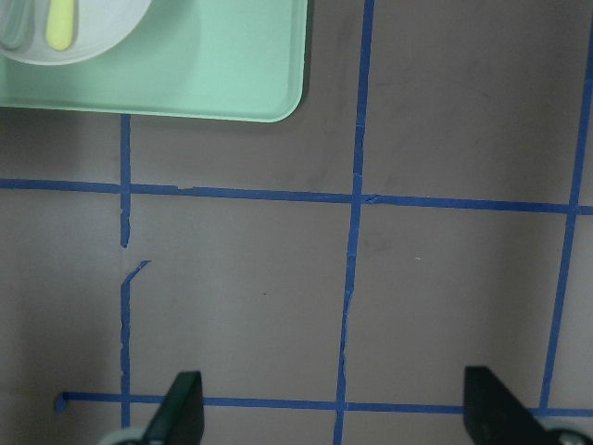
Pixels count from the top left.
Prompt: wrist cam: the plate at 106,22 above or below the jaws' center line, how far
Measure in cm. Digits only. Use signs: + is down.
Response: -22.8

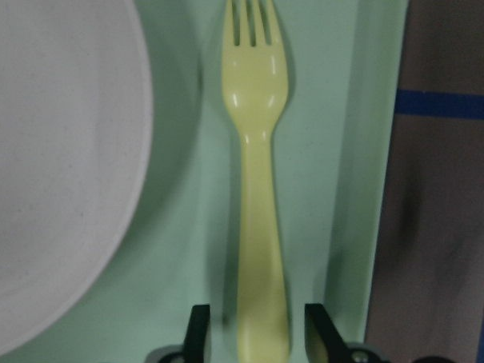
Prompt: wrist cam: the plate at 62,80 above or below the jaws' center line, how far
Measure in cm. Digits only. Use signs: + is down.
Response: -10.4

